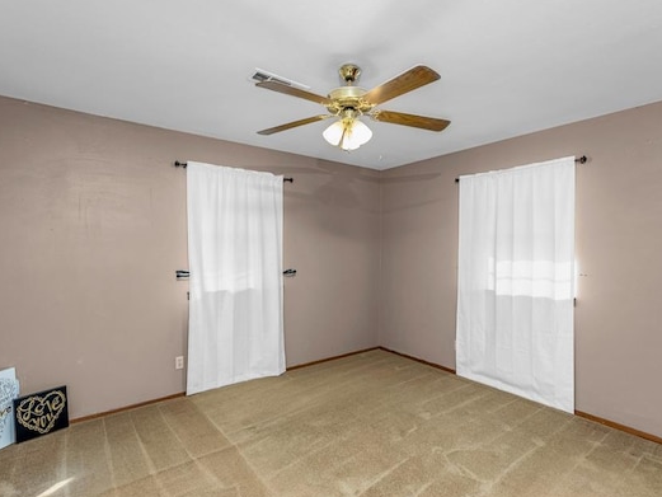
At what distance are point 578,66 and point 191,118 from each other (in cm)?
275

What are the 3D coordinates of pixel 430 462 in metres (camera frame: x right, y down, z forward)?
(0.65, 1.41, 2.35)

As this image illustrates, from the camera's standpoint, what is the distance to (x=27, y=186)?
8.46ft

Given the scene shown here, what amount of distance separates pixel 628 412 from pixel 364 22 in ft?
11.0

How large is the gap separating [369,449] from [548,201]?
260cm

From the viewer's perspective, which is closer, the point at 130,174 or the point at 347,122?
the point at 347,122

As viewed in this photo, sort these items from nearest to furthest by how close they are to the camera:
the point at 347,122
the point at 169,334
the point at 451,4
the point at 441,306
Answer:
the point at 451,4
the point at 347,122
the point at 169,334
the point at 441,306

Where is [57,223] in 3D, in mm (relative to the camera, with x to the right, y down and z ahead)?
(-2123, -196, 2698)

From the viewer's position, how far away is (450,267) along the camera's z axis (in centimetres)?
410

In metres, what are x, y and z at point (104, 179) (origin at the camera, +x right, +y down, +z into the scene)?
(-1.88, -0.57, 2.90)

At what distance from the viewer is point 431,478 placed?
2.19 metres

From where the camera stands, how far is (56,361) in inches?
106

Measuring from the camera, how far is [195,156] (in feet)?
11.1

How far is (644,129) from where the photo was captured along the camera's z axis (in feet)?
9.11

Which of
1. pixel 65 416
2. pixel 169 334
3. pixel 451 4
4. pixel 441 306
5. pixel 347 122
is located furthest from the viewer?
pixel 441 306

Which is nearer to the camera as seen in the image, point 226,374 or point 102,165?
point 102,165

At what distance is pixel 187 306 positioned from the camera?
333 centimetres

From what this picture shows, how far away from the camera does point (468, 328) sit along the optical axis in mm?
3877

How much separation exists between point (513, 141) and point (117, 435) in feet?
14.0

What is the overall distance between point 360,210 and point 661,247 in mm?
2931

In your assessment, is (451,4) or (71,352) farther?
(71,352)

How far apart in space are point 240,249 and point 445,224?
231 cm

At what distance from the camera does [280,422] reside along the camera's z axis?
2.84m
